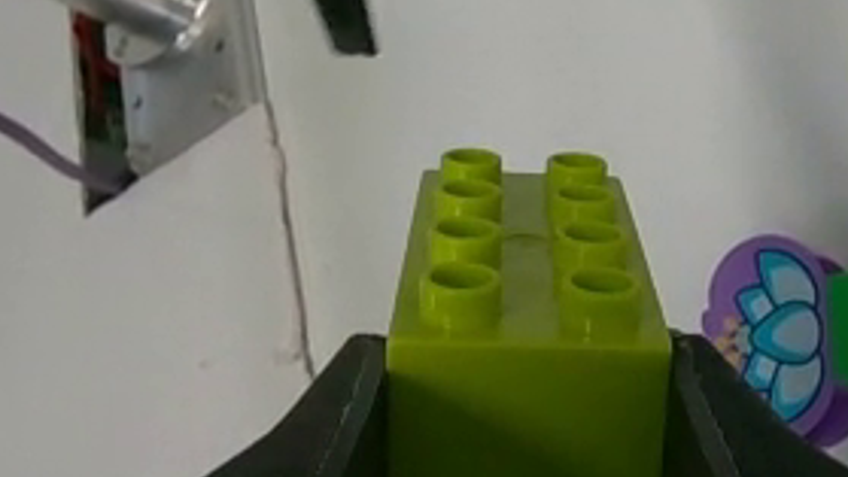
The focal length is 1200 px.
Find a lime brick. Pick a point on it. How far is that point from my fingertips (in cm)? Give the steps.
Where the fingertips would meet: at (528, 368), depth ≈ 14.9 cm
Lime brick: at (524, 338), depth ≈ 13.0 cm
Forward = object depth - fingertip depth = 13.0 - 14.9 = -1.9 cm
Right of the fingertips ≈ 0.0 cm
Down from the fingertips ≈ -0.6 cm
Distance = √(forward² + right² + down²) = √((-1.9)² + 0.0² + (-0.6)²) = 2.0 cm
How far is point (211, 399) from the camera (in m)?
0.524
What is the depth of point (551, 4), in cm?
47.7
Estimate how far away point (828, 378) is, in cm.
34.4
